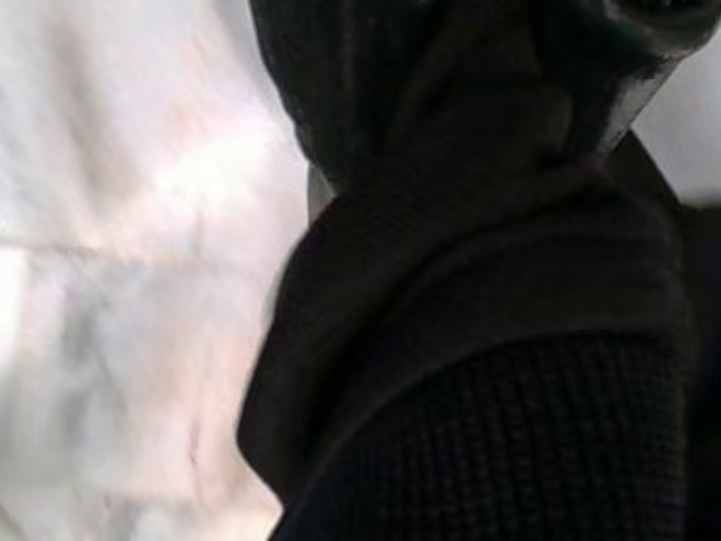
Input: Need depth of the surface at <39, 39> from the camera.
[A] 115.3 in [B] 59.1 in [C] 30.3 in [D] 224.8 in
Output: [C] 30.3 in
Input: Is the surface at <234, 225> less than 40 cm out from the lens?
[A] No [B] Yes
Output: [A] No
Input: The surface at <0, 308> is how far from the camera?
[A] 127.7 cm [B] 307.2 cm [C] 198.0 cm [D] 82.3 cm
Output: [D] 82.3 cm
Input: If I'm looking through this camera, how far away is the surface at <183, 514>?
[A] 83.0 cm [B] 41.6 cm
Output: [A] 83.0 cm
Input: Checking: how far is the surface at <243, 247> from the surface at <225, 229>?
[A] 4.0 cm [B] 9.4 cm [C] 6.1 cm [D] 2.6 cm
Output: [D] 2.6 cm
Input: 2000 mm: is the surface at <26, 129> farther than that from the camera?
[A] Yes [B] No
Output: [B] No
